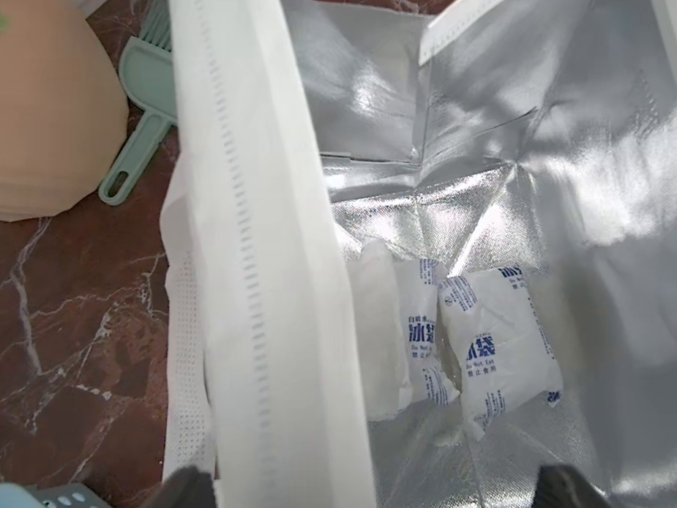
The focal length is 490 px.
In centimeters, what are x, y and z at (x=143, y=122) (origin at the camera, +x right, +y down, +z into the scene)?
(-16.4, -10.6, 42.4)

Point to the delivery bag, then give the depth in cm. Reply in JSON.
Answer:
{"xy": [267, 233], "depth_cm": 11.6}

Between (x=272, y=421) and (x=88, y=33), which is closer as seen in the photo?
(x=272, y=421)

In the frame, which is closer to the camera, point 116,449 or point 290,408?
point 290,408

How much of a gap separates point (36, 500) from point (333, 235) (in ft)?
0.900

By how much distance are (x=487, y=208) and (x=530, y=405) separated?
0.437ft

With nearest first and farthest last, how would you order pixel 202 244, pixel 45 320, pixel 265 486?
pixel 265 486 < pixel 202 244 < pixel 45 320

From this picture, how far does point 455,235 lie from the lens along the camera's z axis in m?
0.365

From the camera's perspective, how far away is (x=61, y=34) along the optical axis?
0.310 metres

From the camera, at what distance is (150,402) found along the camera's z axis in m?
0.380

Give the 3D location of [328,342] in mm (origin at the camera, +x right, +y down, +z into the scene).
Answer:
(-2, 17, 104)

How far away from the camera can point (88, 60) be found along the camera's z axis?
0.350m

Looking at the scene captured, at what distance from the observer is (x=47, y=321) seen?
401 mm

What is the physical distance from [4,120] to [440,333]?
29.5cm

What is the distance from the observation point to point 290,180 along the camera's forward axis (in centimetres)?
11.4

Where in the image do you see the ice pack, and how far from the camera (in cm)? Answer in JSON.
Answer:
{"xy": [503, 346], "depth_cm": 33.1}

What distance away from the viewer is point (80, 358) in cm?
39.2

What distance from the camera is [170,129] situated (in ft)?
1.406
